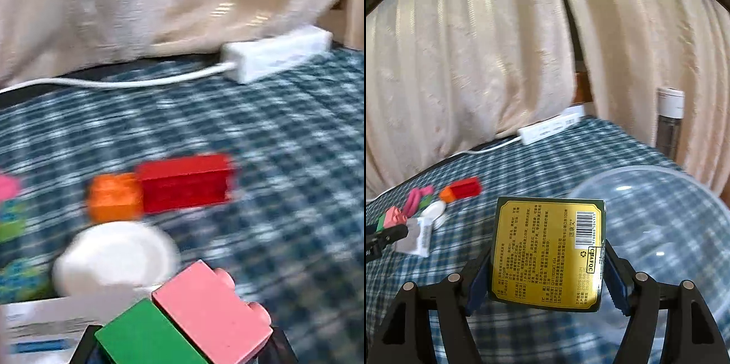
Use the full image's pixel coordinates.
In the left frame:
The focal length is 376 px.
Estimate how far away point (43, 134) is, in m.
0.342
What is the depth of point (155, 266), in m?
0.208
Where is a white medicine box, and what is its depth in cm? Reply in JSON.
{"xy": [34, 348], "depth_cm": 15.8}
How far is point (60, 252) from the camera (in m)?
0.242
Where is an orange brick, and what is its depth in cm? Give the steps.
Position in the image: (114, 199)
Opposite edges: (86, 201), (141, 194)
Size in pixels = √((141 − 86)² + (201 − 194)²) = 55 px
Actual size ≈ 3.8 cm
Distance from the camera = focal length × actual size ÷ size in pixels = 376 × 3.8 ÷ 55 = 26.0 cm
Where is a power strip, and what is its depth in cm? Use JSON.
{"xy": [276, 52], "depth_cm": 40.4}
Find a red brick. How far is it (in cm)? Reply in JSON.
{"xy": [185, 186], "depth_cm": 25.5}
